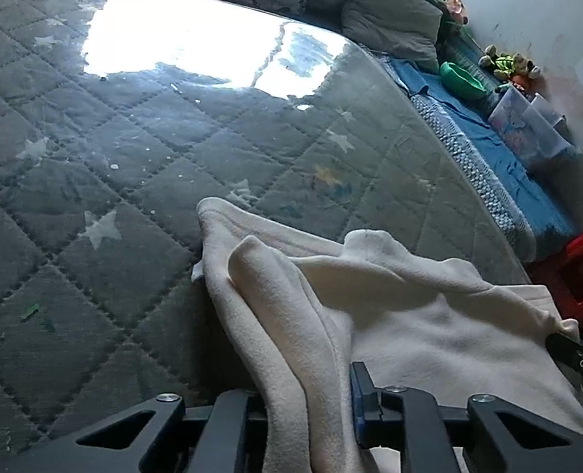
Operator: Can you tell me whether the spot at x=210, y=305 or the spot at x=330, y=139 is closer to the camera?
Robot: spot at x=210, y=305
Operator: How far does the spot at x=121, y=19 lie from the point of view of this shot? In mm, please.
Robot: 332
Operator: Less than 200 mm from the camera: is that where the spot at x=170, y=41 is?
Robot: no
